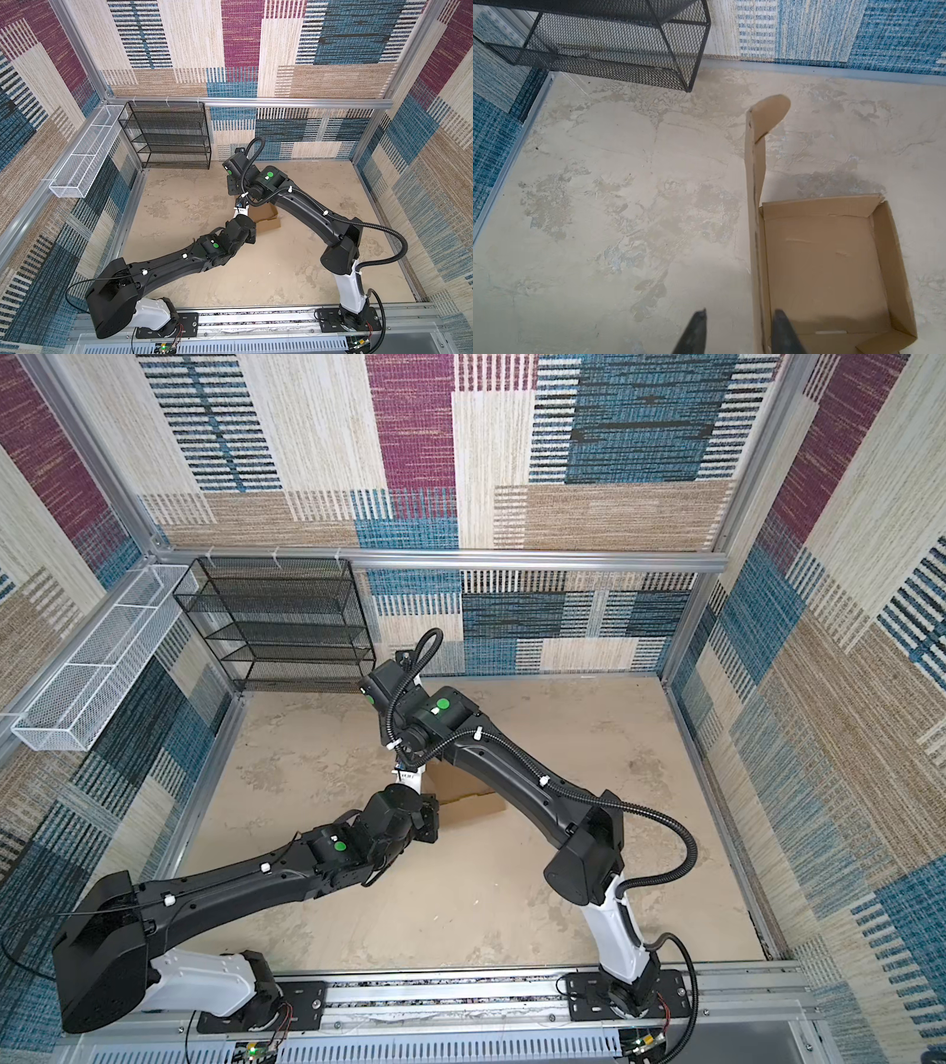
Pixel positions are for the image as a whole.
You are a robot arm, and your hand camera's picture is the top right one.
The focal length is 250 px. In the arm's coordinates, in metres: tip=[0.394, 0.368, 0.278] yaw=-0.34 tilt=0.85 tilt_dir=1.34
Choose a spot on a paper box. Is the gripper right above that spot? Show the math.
Paper box: at (823, 275)
Going straight down, the gripper lands at: (758, 302)
Gap right in the image ≈ 0.089 m
Gap up in the image ≈ 0.031 m
Image right, in the arm's axes = (cos(yaw), sin(yaw)) = (cos(-0.34), sin(-0.34)) = (0.943, -0.333)
Image up, in the arm's axes = (-sin(yaw), cos(yaw)) = (0.333, 0.943)
Move = gap right × image right + gap up × image up = 0.089 × (0.943, -0.333) + 0.031 × (0.333, 0.943) = (0.094, 0.000) m
Goal = tip + move = (0.394, 0.368) + (0.094, 0.000) = (0.488, 0.368) m
Distance to move = √(0.094² + 0.000²) = 0.094 m
Lined up (within 0.02 m)? 0.094 ≥ 0.02, so no
